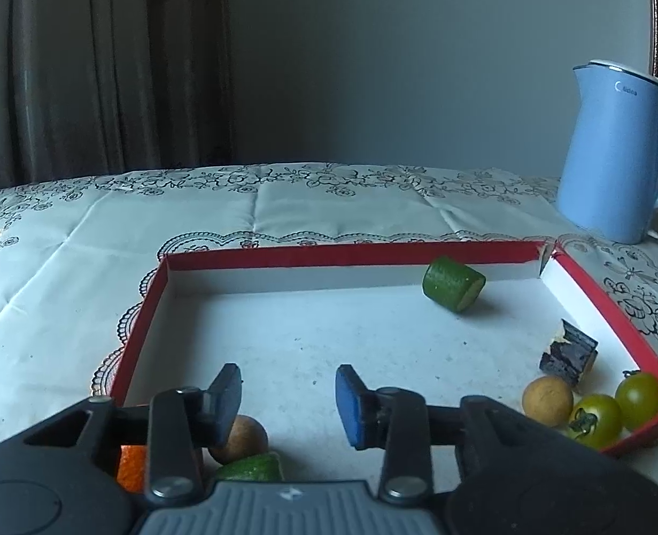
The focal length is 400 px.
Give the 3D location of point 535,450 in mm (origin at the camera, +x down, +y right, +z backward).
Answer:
(36, 42, -67)

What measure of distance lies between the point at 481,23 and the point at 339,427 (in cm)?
114.6

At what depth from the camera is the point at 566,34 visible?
847 millimetres

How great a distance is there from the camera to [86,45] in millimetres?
616

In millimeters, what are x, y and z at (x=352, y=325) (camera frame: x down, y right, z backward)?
(37, 16, -260)

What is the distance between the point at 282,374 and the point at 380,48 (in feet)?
3.51

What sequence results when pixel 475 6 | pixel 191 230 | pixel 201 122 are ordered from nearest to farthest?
pixel 191 230
pixel 475 6
pixel 201 122

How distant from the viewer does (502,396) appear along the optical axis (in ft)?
0.69

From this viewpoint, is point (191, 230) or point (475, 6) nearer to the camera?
point (191, 230)

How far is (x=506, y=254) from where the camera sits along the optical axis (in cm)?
30.8

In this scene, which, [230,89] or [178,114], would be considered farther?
[230,89]

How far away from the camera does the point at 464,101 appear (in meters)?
1.04

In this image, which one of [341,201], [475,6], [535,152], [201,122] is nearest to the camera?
[341,201]

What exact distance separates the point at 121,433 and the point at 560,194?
0.58 m

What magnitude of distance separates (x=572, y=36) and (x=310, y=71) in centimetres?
80.0

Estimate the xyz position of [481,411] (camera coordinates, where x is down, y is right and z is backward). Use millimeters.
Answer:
(35, 38, -89)

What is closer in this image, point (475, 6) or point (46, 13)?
point (46, 13)

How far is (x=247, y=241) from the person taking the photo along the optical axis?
0.36 metres

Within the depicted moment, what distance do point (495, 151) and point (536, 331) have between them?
38.28 inches

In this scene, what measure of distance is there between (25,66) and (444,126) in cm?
105.5

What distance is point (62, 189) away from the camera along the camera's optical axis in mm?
490

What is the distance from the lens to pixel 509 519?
0.05m

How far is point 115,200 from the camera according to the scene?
433 millimetres
